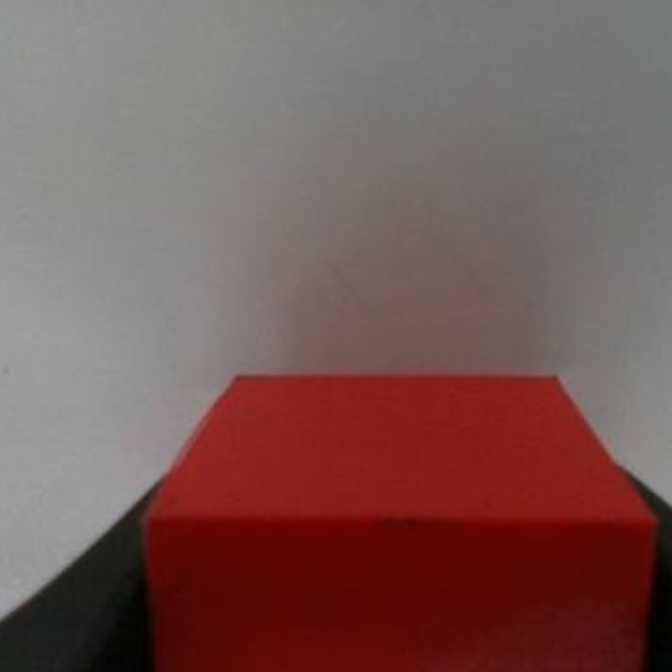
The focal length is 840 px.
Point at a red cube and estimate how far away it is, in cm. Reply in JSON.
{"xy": [400, 521], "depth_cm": 8.9}
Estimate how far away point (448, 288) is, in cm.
13.4
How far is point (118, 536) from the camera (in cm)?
10.0
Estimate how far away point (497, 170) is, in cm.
12.9
